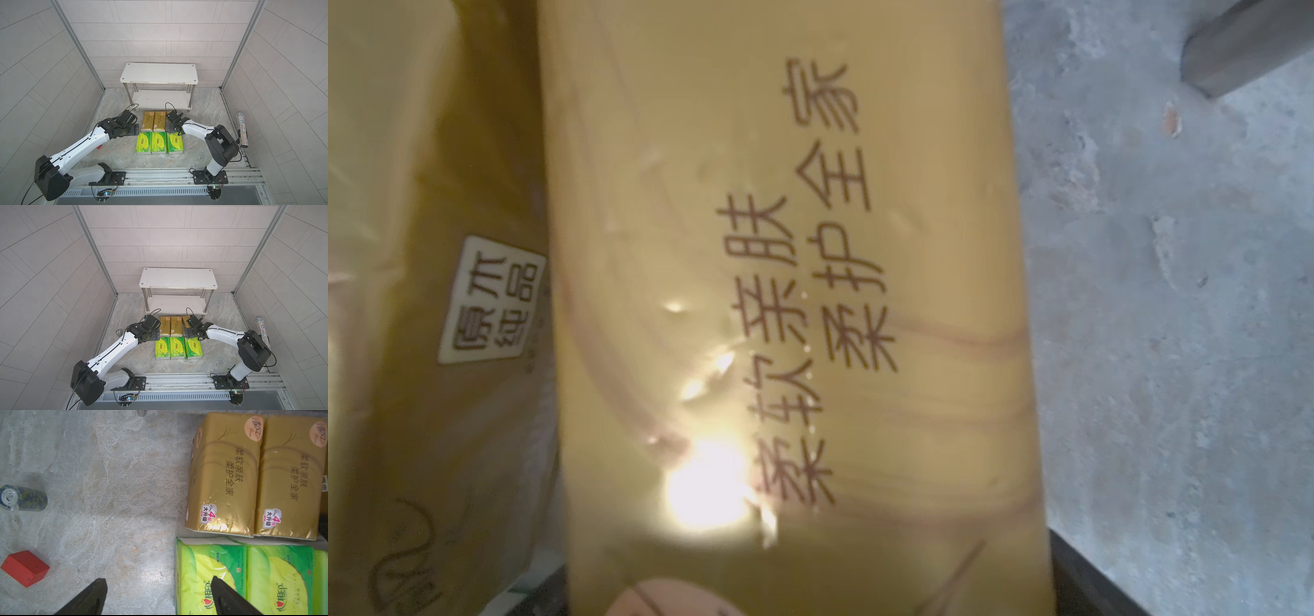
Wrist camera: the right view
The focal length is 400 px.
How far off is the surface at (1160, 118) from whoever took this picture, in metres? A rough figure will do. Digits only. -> 0.14
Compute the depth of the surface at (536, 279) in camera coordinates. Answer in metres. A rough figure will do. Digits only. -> 0.10
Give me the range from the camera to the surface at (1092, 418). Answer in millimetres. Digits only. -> 139
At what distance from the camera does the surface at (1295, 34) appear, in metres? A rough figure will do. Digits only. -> 0.12
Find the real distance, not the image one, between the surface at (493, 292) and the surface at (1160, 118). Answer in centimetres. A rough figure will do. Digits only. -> 21
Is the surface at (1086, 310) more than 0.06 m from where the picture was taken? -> Yes
